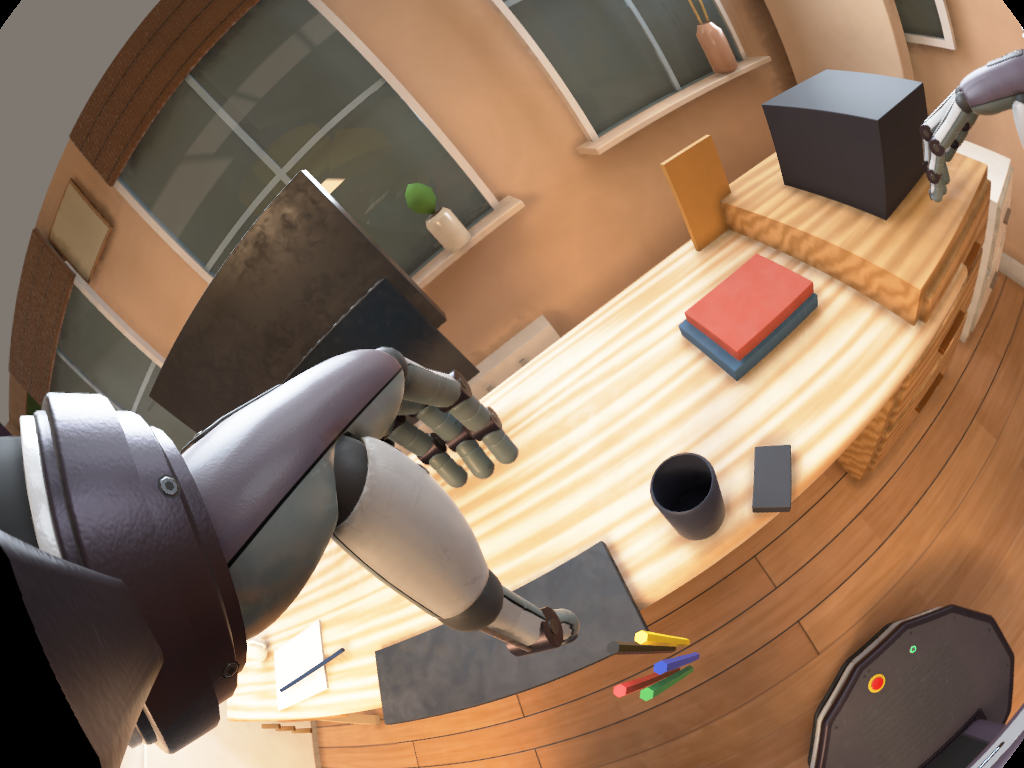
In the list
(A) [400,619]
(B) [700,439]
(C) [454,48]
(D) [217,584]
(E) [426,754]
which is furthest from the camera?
(E) [426,754]

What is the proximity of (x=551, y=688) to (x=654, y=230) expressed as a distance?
6.443 ft

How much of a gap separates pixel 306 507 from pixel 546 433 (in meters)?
0.758

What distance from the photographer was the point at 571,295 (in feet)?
5.425

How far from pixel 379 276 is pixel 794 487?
2.737 ft

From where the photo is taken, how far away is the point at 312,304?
0.701 metres

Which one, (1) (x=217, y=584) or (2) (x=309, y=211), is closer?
(1) (x=217, y=584)

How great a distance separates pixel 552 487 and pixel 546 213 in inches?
44.59

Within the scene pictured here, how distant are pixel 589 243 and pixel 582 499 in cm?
121.7

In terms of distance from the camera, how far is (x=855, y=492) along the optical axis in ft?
2.746

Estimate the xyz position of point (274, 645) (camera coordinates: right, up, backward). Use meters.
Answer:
(-0.808, -0.890, -0.877)

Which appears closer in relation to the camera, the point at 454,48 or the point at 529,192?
the point at 454,48

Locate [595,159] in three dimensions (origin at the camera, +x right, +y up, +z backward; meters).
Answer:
(0.340, 0.914, -1.316)

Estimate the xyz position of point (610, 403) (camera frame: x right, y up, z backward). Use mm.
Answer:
(202, -40, -751)

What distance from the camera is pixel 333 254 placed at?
0.659m

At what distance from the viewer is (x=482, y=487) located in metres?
0.817

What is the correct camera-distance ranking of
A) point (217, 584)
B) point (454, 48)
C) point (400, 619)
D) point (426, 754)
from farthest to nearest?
point (426, 754) > point (454, 48) > point (400, 619) > point (217, 584)

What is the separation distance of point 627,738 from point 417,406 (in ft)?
4.452

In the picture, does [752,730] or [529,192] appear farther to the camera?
[529,192]

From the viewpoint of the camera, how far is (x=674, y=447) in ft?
1.987

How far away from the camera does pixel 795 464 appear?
0.451 metres

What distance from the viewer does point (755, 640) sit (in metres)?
0.790

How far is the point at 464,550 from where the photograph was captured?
89 mm
